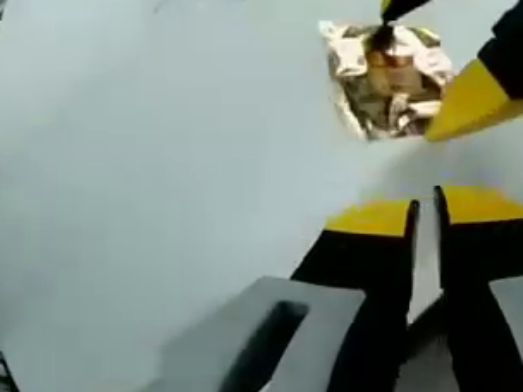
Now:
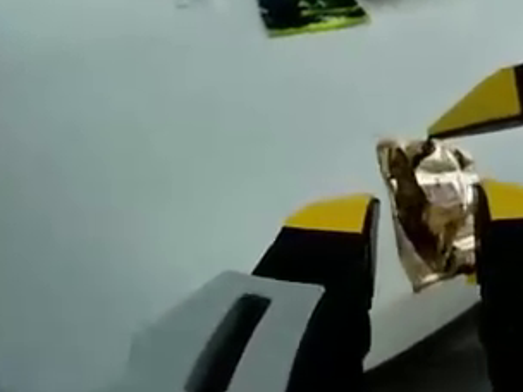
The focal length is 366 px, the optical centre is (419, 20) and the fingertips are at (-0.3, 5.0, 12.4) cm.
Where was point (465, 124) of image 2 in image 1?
out of view
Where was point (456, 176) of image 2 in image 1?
[416, 48]
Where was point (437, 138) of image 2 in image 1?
[391, 19]
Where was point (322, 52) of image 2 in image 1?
out of view
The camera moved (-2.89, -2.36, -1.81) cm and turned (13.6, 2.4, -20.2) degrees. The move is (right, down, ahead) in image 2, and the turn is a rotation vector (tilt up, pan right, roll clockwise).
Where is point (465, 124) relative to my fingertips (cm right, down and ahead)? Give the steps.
In image 1: out of view, so can't triangulate
Depth by eye ≈ 14.4 cm
Right of the camera = (x - centre x) × depth / focal length = (465 - 419) × 14.4 / 366 = 1.8 cm
Down from the camera = (y - centre y) × depth / focal length = (124 - 20) × 14.4 / 366 = 4.1 cm
Offset = (right, down, depth) - fingertips = (1.8, 4.1, 14.4) - (-0.3, 5.0, 12.4) = (2.1, -0.9, 2.0) cm
Between the fingers? no
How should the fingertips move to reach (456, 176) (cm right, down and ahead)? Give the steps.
In image 1: (416, 48)
Lens distortion: large, but it has little effect on this depth
Corrected for the turn = (416, 48) rotated by (-13.6, -2.4, 20.2) degrees = (375, 131)
Shift in x = 375 - 456 = -81 px
Pixels from centre = 375 - 419 = -44 px
Depth = (focal length × move right - pixels from centre × move ahead) / shift = (366 × (-2.89) - (-44) × (-1.81)) / (-81) = (-1057.74 - 79.64) / (-81) = -1137.38 / (-81) = 14.0 cm
Right of the camera ≈ 1.5 cm
Down from the camera ≈ 6.4 cm
Offset = (right, down, depth) - fingertips = (1.5, 6.4, 14.0) - (-0.3, 5.0, 12.4) = (1.8, 1.4, 1.6) cm
Between the fingers? no
